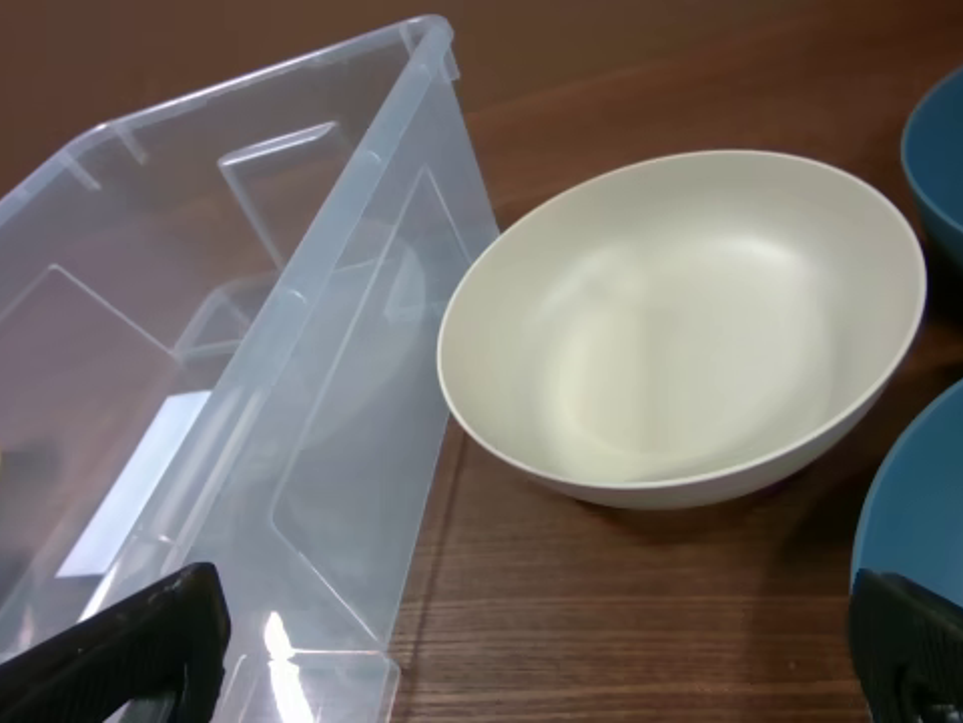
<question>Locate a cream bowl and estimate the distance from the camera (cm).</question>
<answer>(691, 324), 32.0 cm</answer>
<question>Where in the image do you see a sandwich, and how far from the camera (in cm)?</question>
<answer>Not in frame</answer>
